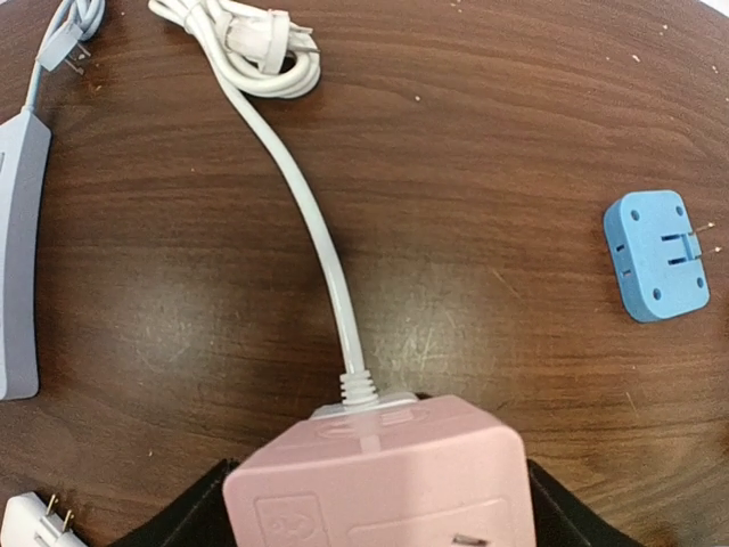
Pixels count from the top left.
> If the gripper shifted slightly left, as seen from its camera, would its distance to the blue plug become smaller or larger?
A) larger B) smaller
A)
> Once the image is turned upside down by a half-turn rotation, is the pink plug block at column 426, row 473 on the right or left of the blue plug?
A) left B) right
B)
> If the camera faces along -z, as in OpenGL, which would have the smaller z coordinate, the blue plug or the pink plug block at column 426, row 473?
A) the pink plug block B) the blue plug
B)
